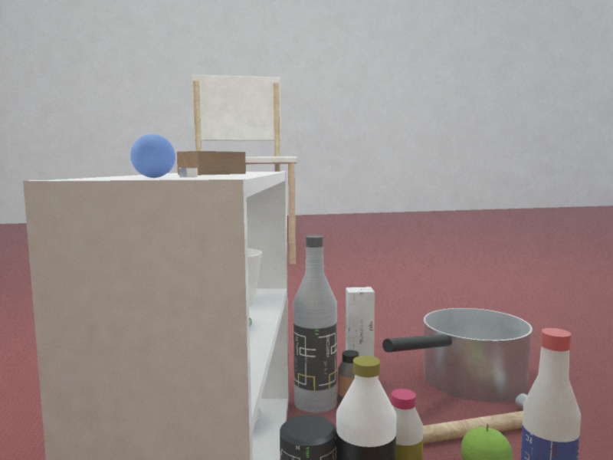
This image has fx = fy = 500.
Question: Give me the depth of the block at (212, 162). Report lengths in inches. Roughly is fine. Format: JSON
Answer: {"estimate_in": 23}

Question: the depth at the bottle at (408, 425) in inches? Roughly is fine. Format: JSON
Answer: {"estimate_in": 24}

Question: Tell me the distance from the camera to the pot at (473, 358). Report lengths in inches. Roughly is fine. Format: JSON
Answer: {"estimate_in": 35}

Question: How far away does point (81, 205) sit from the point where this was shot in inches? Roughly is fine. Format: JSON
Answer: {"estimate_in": 15}

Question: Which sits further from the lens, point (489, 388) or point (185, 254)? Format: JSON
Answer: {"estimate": "point (489, 388)"}

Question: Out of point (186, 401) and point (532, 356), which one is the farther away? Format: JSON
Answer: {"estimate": "point (532, 356)"}

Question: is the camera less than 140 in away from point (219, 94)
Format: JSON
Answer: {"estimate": true}

